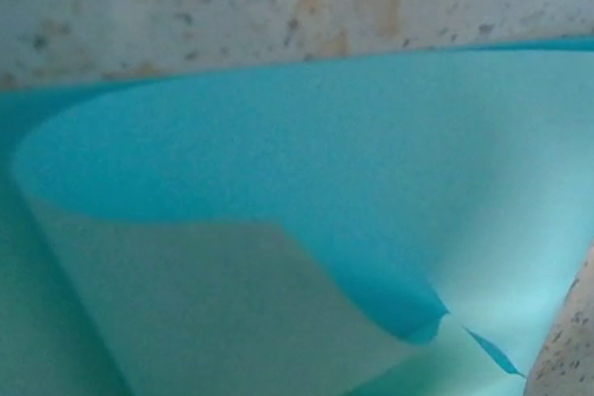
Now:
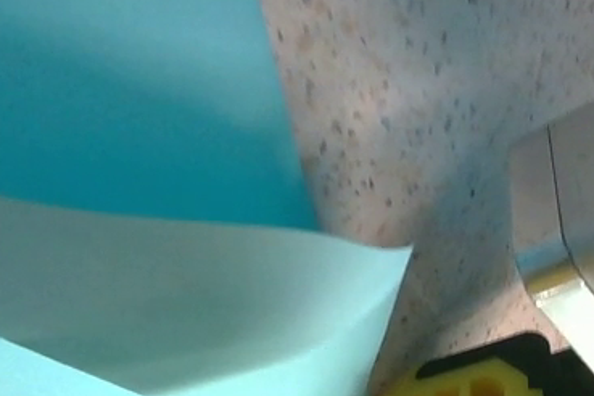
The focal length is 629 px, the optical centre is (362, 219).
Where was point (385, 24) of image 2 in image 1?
out of view
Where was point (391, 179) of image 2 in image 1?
out of view
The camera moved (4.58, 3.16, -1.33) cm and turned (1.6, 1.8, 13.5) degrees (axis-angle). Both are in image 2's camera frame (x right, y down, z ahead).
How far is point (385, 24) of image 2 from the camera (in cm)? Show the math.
Same point in image 1: out of view, so can't triangulate
Depth: about 13.2 cm
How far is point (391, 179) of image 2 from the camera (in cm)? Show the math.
Same point in image 1: out of view, so can't triangulate
Depth: about 15.2 cm
